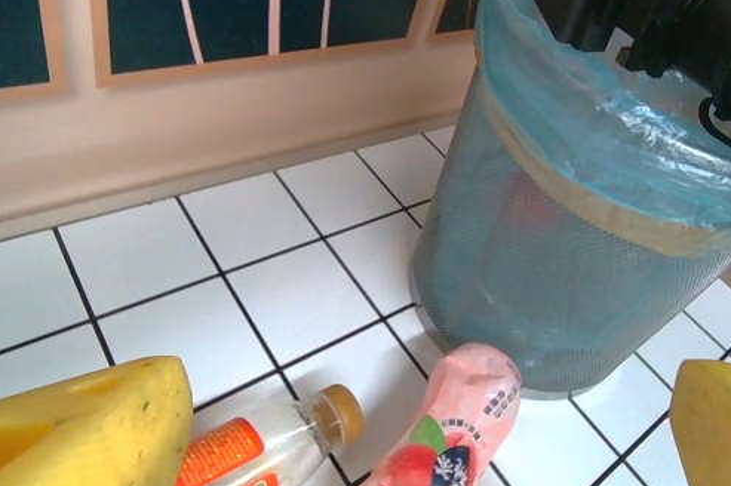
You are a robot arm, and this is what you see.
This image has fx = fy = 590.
One person says the orange-labelled bottle at x=240, y=474 is left of the pink bottle at x=448, y=445 in the camera view; another says right. Which word did the correct person use: right or left?
Left.
In which direction, left or right, would the orange-labelled bottle at x=240, y=474 travel across the frame if it were brought toward the middle?
Right.
